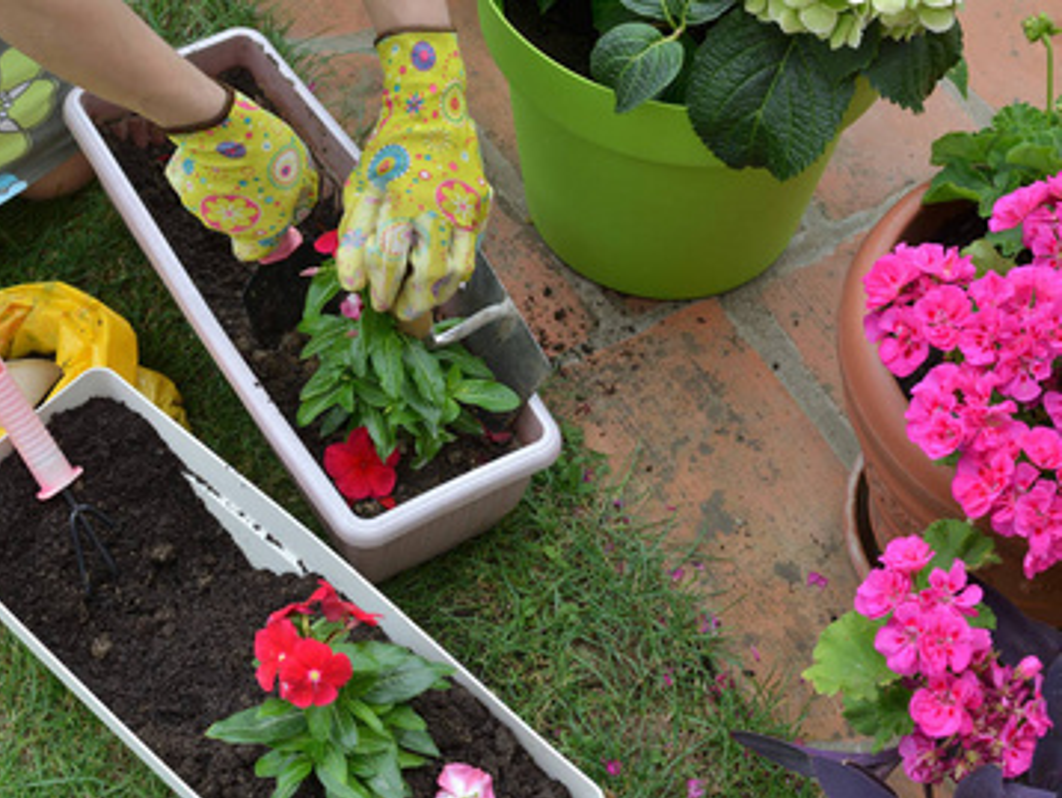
So how far away from us is pixel x=796, y=648 in this picture?
1.77 m
camera to the white rectangular planter box at x=333, y=511 distance pls
1.64 m
Between the white rectangular planter box at x=333, y=511 and the yellow floral gardening glove at x=416, y=182, what's the distance?
0.28 m
How far from pixel x=796, y=648 is pixel x=1036, y=387?
0.46 m
